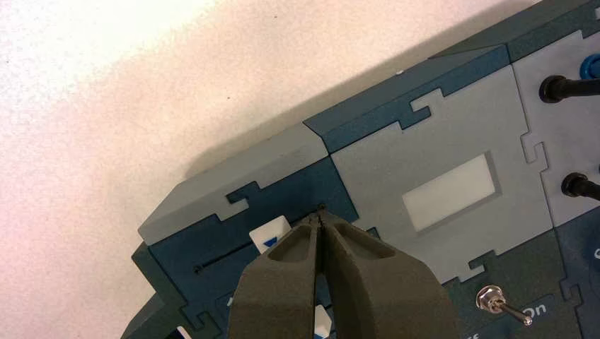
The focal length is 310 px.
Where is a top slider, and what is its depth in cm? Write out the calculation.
Position in the image: (269, 235)
Endpoints: (254, 244), (288, 222)
Apparent span = √((288 − 254)² + (244 − 222)²) = 40 px
Physical span ≈ 1.9 cm
Depth = focal length × physical span / apparent span = 310 × 1.9 / 40 = 14.7 cm
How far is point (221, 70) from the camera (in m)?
0.212
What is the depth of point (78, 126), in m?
0.209
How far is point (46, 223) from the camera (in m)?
0.223
